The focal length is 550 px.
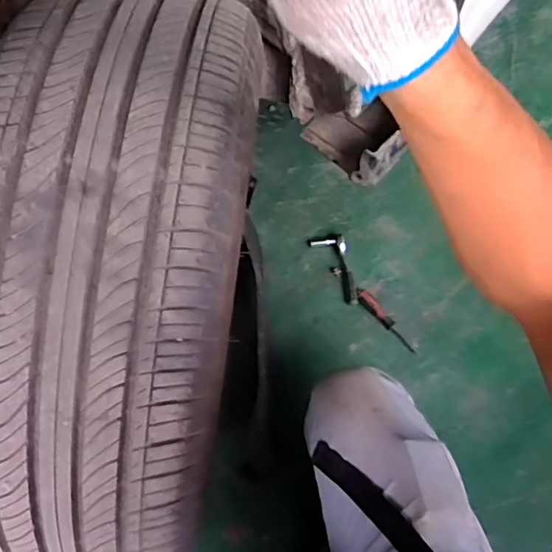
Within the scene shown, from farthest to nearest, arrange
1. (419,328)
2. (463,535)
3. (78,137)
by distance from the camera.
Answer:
1. (419,328)
2. (463,535)
3. (78,137)

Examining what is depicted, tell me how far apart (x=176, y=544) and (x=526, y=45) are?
141.4cm

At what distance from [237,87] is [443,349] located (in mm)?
730

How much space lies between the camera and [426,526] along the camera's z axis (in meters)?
0.590

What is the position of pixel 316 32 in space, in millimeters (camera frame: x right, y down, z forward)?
(16, -97, 220)

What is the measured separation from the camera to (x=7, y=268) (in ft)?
1.189

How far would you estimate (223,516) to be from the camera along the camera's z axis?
0.847 meters

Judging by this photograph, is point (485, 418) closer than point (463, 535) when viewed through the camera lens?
No

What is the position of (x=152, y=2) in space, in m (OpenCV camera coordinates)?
(-0.105, -0.232, 0.466)

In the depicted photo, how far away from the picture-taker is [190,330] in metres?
0.387

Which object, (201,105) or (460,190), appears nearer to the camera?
(460,190)

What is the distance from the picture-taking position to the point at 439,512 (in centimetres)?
60.1

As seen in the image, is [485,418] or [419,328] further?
[419,328]

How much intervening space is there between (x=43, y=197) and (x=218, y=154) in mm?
124

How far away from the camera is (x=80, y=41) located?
1.354ft

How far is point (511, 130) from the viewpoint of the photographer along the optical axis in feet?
0.895

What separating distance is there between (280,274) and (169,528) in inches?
26.45

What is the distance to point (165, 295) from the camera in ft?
1.239

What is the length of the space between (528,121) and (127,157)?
0.833 ft

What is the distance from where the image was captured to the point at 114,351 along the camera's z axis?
0.373 meters

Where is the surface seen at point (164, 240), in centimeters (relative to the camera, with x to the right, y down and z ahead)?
(-7.7, -2.4, 37.7)

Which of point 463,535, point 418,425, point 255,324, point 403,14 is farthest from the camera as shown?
point 255,324

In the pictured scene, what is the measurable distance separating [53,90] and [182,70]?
9.4 cm
